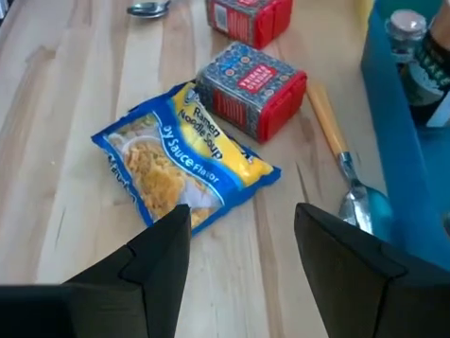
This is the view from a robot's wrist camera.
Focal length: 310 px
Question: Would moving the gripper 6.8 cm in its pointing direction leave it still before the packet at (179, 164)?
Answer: Yep

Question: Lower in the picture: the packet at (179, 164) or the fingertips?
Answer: The fingertips

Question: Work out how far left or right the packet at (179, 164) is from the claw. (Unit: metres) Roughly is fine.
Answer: Left 0.04 m

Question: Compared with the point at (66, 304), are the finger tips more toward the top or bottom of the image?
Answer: Top

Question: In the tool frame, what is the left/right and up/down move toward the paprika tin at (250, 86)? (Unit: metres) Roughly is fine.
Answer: Right 0.02 m, up 0.03 m

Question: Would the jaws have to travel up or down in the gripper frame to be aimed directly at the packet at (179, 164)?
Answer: Down

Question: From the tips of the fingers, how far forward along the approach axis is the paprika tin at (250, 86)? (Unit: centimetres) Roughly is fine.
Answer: 18 cm

